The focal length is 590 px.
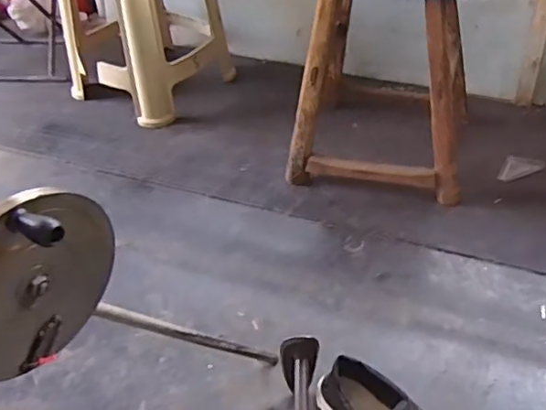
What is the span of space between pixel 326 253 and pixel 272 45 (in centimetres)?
66.9

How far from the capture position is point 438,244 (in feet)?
3.573

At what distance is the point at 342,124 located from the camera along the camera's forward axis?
4.408 feet

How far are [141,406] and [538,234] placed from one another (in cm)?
74.6

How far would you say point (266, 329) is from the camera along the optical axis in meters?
0.970

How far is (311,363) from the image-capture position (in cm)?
81.1

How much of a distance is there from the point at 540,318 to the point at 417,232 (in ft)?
0.884

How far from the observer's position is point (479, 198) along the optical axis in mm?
1163

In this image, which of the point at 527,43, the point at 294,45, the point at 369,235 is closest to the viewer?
the point at 369,235

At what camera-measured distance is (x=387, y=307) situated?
0.991m

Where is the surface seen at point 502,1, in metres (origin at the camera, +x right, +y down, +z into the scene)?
(0.527, -0.467, 1.249)

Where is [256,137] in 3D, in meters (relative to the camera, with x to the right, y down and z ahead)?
(-0.033, -0.157, 1.358)

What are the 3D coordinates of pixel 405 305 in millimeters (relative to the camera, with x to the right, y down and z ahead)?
(228, 169, 995)

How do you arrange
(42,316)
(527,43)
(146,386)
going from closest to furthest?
(42,316)
(146,386)
(527,43)

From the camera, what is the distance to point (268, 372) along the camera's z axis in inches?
36.08

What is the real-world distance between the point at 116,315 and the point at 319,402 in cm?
34.5

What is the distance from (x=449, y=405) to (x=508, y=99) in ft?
2.749

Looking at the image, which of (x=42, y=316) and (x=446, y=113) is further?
(x=446, y=113)

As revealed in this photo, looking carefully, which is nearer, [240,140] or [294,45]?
[240,140]

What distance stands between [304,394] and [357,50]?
2.964 feet

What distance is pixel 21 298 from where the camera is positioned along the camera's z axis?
533 millimetres

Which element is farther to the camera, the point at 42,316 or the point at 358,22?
the point at 358,22

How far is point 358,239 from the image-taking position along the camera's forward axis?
1096 mm
